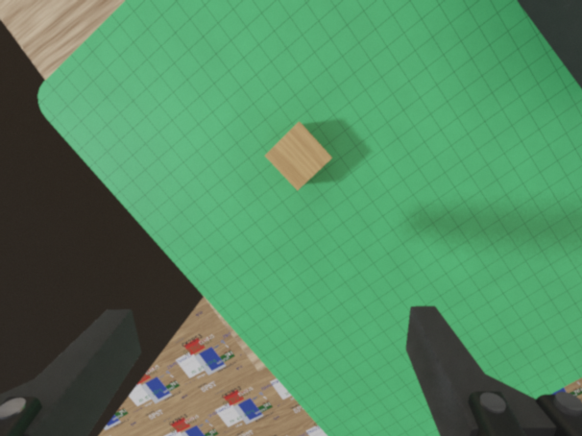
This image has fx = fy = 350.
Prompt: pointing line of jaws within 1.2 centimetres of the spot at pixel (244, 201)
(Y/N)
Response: N

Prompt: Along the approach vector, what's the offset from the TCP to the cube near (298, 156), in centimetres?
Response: approx. 10 centimetres

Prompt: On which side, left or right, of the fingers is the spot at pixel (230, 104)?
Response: left

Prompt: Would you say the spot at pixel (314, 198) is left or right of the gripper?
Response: right

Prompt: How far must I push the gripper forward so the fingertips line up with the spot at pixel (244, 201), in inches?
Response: approx. 5 inches

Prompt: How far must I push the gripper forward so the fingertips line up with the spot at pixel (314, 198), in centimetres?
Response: approx. 12 centimetres

